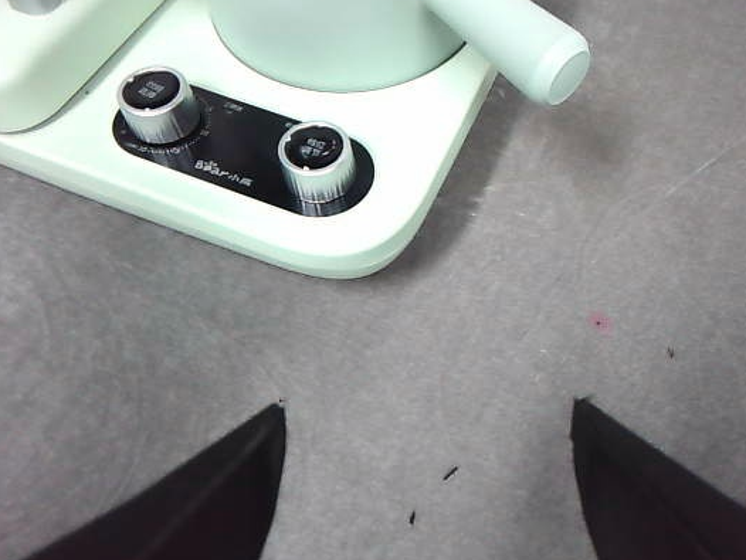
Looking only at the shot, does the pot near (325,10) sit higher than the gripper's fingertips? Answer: yes
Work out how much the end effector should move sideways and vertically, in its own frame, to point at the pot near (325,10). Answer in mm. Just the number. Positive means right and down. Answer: -46, -77
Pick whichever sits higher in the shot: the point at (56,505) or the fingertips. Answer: the fingertips
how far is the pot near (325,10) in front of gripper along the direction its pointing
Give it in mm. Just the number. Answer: 207
